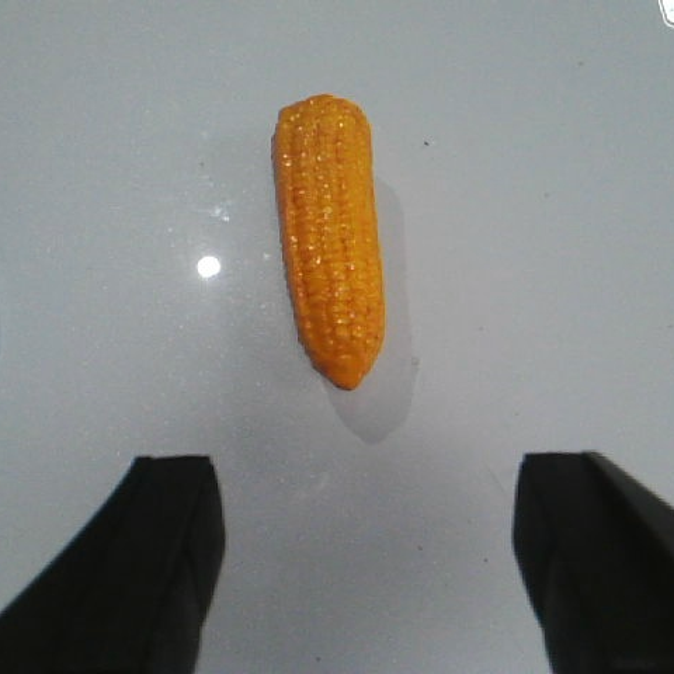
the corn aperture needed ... 3.9 cm.
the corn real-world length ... 12.9 cm.
